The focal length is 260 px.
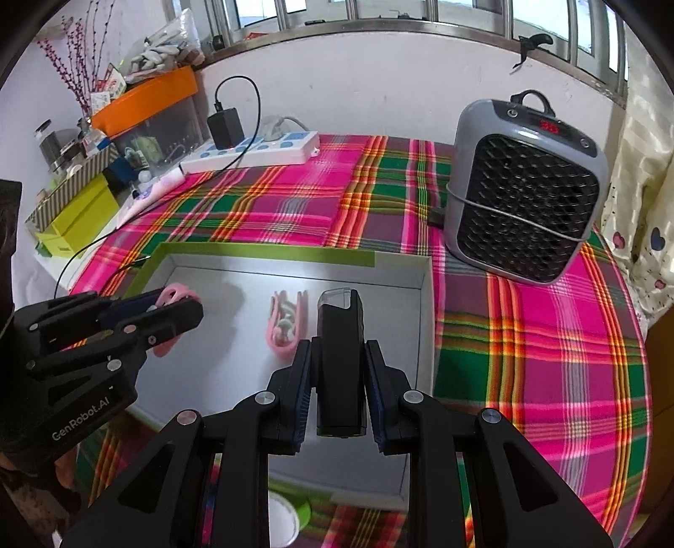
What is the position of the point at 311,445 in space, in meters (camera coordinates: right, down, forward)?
(-0.014, 0.093, 0.128)

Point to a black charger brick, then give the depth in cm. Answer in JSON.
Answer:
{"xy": [226, 127], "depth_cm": 32.8}

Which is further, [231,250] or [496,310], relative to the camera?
[231,250]

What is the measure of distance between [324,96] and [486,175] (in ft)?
1.378

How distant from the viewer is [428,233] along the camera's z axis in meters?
0.222

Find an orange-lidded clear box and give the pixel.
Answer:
(148, 110)

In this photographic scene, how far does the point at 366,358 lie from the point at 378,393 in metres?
0.023

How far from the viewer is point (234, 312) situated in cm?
19.1

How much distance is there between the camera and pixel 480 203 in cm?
14.6

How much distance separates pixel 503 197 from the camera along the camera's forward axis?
0.134 metres

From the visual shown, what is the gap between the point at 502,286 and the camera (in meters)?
0.175

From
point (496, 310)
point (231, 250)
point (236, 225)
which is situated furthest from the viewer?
point (236, 225)

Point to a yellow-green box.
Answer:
(80, 219)

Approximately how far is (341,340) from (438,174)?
0.275m

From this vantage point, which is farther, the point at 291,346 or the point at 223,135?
the point at 223,135

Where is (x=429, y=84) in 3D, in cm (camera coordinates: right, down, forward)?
(16.6, -34.8, 33.3)

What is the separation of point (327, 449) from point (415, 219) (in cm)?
20.7

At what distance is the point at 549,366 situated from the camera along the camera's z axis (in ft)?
0.435

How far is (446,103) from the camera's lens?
0.350 metres

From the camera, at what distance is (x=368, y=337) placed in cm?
16.6
